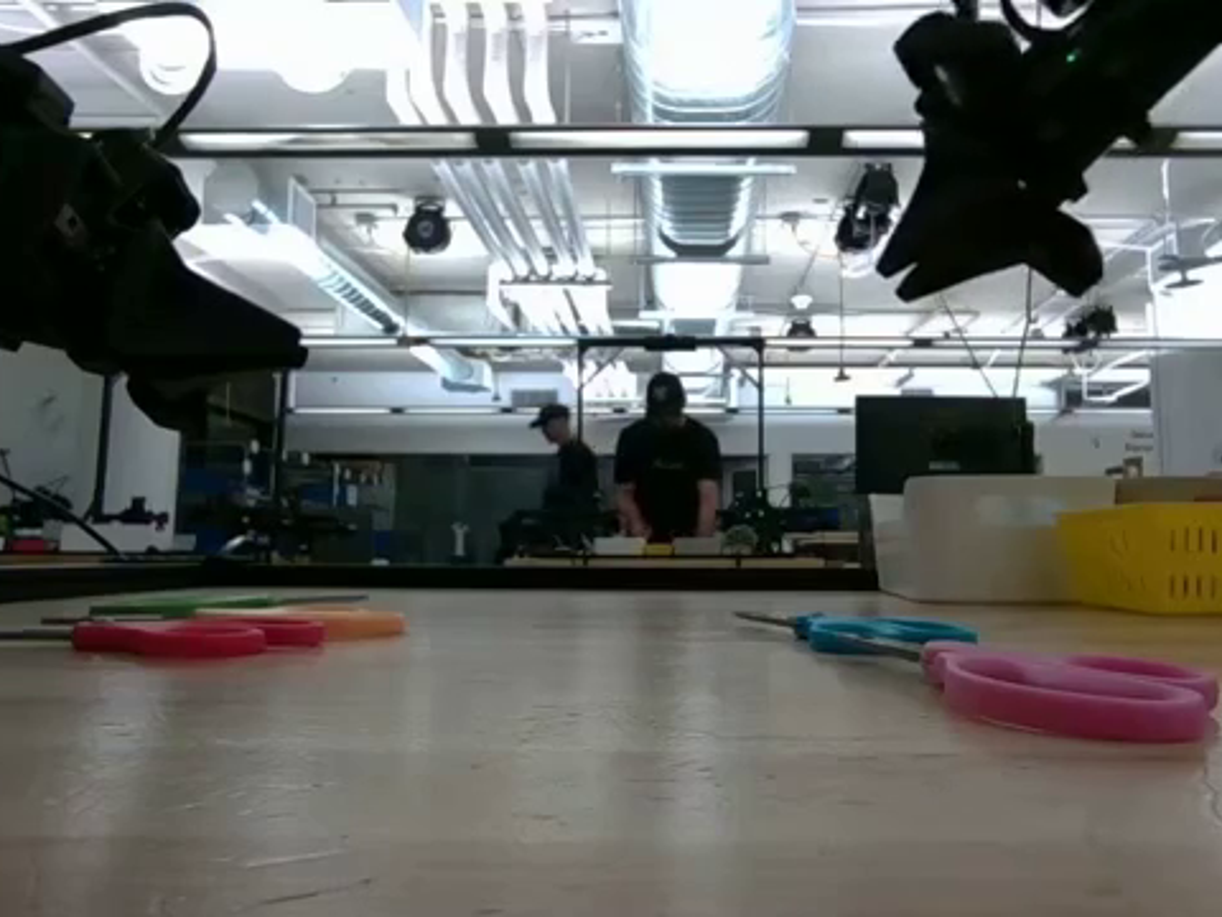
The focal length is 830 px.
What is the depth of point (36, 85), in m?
0.412
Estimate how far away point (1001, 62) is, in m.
0.364
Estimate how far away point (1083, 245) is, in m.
0.459
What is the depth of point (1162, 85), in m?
0.412
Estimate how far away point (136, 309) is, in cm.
37.8
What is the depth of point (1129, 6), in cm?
40.2
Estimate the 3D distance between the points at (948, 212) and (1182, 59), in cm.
13.1
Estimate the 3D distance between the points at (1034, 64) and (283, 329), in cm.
40.7
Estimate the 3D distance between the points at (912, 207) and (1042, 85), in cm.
8.3
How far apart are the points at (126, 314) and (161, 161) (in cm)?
9.0
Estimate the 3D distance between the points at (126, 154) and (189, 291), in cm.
8.3
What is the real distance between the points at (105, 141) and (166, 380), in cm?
11.9
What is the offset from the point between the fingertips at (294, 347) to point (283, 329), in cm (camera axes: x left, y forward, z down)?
-0.1, -1.2, -0.7
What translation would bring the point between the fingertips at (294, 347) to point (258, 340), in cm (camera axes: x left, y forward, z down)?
0.9, -1.8, -0.1
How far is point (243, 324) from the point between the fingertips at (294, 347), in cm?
2.6
